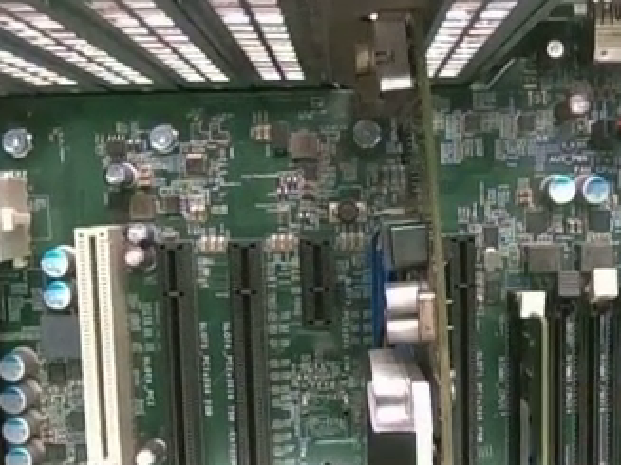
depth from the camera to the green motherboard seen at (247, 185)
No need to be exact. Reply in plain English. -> The green motherboard seen at (247, 185) lies at roughly 222 millimetres from the camera.
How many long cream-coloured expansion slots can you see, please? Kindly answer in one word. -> One
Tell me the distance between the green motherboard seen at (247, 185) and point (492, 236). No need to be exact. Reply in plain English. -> A straight line from the green motherboard seen at (247, 185) to point (492, 236) would be 74 millimetres long.
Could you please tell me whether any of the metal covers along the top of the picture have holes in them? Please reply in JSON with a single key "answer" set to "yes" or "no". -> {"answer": "yes"}
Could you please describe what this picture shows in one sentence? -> The picture shows the inside of a computer, with a green circuit board carrying expansion slots, capacitors and an upright card, next to perforated metal slot covers.
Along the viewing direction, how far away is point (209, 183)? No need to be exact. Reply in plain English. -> Point (209, 183) appears at a camera distance of 222 millimetres.
